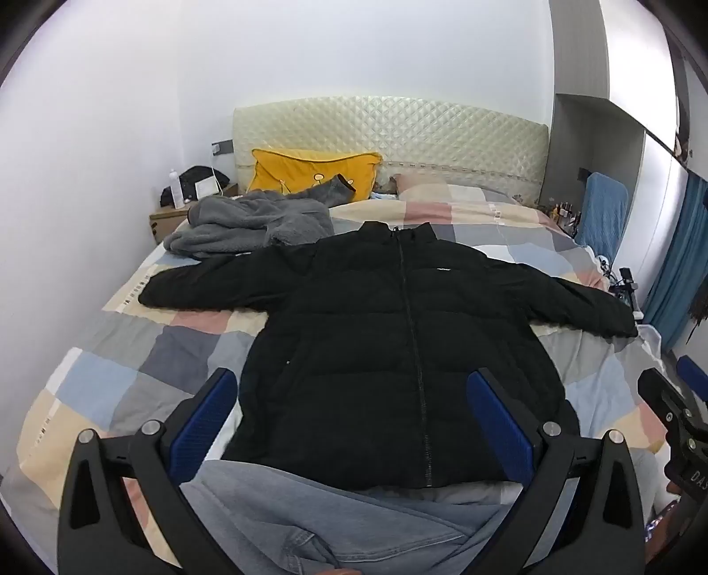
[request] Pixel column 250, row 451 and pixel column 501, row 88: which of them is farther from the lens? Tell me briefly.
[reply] Pixel column 501, row 88 is the more distant one.
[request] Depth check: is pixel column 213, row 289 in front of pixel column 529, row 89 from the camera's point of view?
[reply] yes
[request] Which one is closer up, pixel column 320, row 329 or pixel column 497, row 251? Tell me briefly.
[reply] The closer one is pixel column 320, row 329.
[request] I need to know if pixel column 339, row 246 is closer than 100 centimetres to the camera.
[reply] yes
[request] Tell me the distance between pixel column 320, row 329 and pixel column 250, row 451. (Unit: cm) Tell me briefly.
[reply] About 25.5 centimetres apart.
